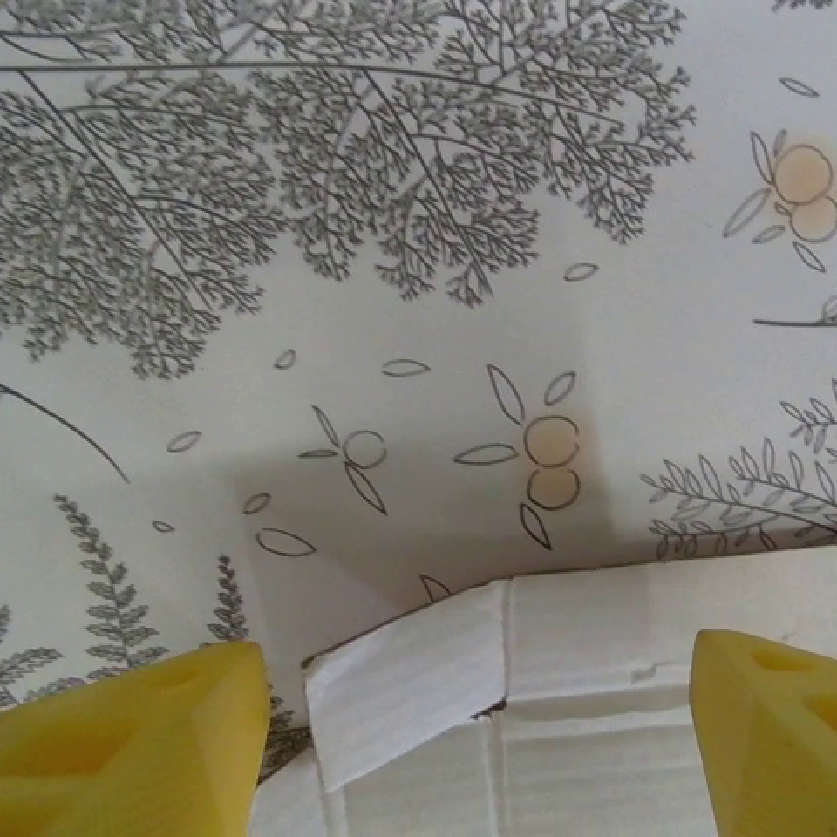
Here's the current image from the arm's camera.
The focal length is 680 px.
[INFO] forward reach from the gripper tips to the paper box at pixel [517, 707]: 1.8 cm.
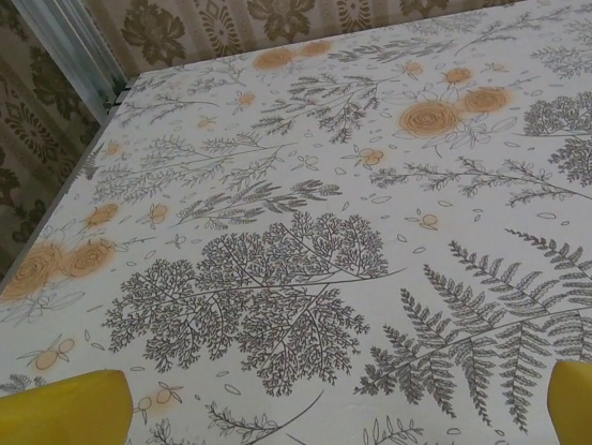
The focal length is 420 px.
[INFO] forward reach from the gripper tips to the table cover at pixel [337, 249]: 13.2 cm.
